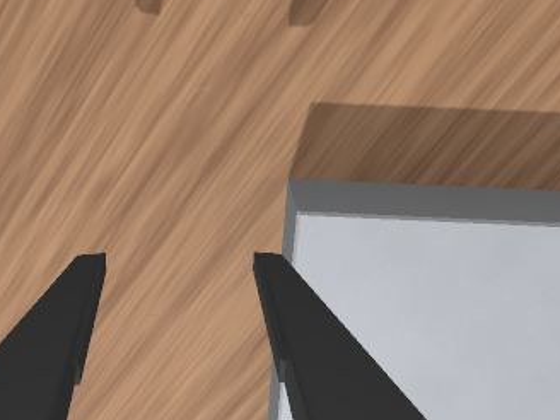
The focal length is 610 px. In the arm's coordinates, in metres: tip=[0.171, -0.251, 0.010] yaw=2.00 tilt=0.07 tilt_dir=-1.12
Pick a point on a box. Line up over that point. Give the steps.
Box: pixel (507, 345)
Spot straight below the gripper: (192, 180)
Gap right in the image ≈ 0.089 m
Gap up in the image ≈ -0.036 m
Image right, in the arm's axes = (cos(yaw), sin(yaw)) = (cos(2.00), sin(2.00)) = (-0.416, 0.909)
Image up, in the arm's axes = (-sin(yaw), cos(yaw)) = (-0.909, -0.416)
Move = gap right · image right + gap up · image up = 0.089 · (-0.416, 0.909) + (-0.036) · (-0.909, -0.416) = (-0.004, 0.096) m
New position = tip + move = (0.171, -0.251) + (-0.004, 0.096) = (0.167, -0.155) m
Distance to move = √((-0.004)² + 0.096²) = 0.096 m
Lined up before moving (within 0.02 m)? 0.096 ≥ 0.02, so no
